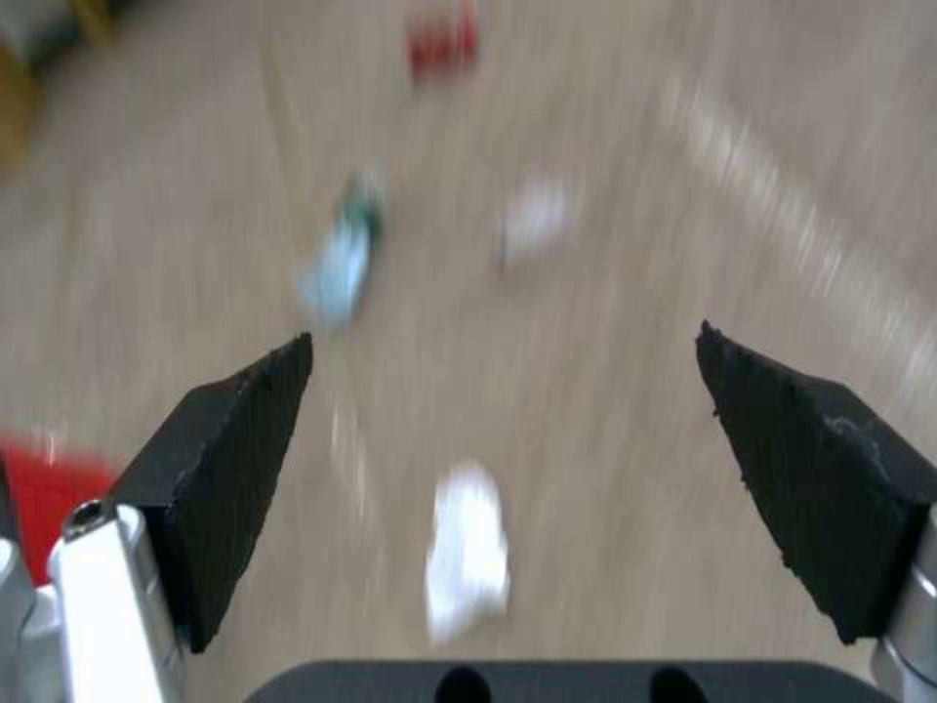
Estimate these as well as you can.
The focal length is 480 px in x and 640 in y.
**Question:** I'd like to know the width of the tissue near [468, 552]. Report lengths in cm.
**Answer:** 8.5 cm.

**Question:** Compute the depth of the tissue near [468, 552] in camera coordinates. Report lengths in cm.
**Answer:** 47.3 cm.

